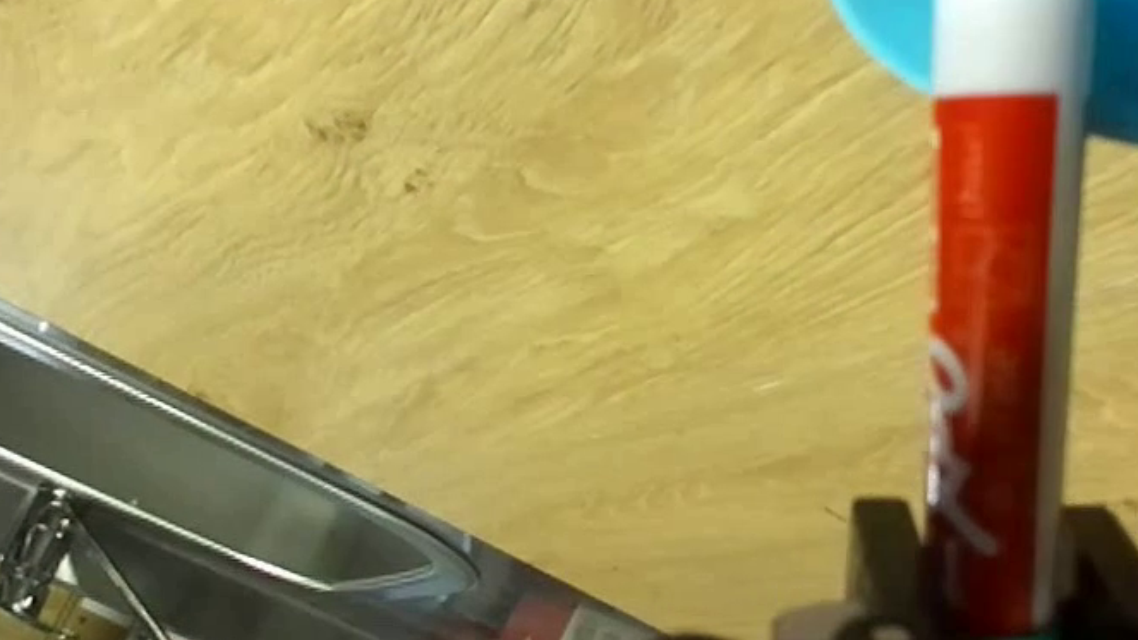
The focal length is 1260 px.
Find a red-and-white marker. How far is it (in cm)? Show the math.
Position in the image: (1008, 67)
Endpoints: (936, 281), (1074, 286)
Size in pixels = √((1074 − 936)² + (286 − 281)²) = 138 px
Physical size ≈ 1.5 cm
Depth = focal length × physical size ÷ size in pixels = 1260 × 1.5 ÷ 138 = 13.7 cm
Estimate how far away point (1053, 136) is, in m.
0.137
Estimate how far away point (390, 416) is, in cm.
56.5
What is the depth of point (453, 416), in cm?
54.2
